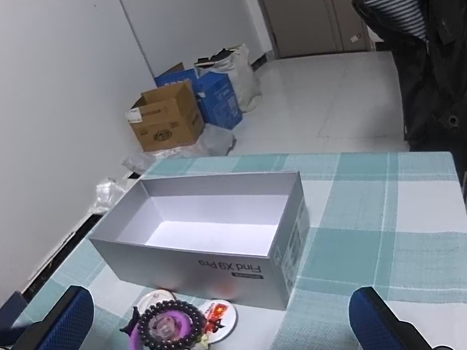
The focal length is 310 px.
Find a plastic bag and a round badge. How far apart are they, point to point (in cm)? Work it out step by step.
Plastic bag: at (216, 140), depth ≈ 128.5 cm
Round badge: at (219, 313), depth ≈ 22.8 cm
Gap across the image ≈ 34.0 cm
Depth gap = 128.5 - 22.8 = 105.7 cm
Straight-line distance = √(gap across the image² + depth gap²) = √(34.0² + 105.7²) = 111.0 cm
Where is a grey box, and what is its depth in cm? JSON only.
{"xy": [227, 236], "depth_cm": 30.6}
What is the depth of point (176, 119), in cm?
117.5
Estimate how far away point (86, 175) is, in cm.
114.1
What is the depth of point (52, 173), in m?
1.015
